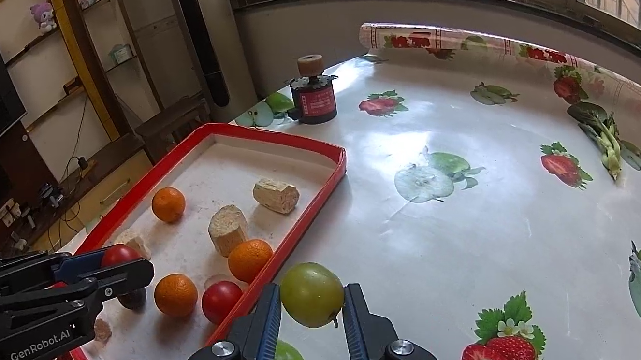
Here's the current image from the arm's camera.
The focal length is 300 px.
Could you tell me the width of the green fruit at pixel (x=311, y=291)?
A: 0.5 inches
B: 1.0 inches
B: 1.0 inches
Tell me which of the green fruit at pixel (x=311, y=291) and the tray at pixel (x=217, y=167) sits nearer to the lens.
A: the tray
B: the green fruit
B: the green fruit
